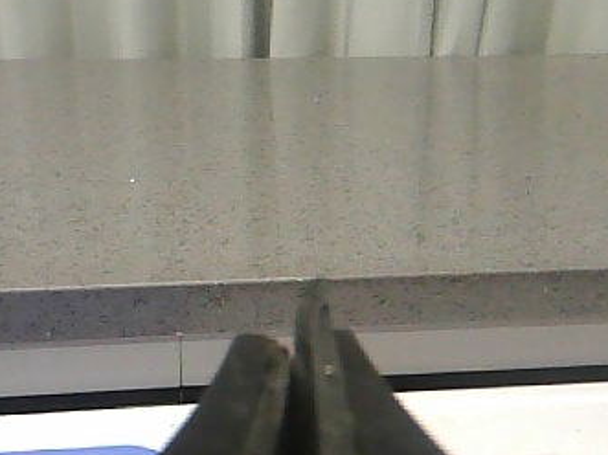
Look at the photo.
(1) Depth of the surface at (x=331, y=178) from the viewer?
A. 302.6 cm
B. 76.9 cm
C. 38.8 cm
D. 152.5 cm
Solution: B
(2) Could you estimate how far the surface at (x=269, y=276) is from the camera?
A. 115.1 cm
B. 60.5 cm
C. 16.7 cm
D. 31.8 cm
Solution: B
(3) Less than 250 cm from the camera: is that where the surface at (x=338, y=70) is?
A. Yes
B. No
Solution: A
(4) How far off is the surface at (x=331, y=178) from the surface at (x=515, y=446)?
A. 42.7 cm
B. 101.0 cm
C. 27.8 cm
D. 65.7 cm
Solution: C
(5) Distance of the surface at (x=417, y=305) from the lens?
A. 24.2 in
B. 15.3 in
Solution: A
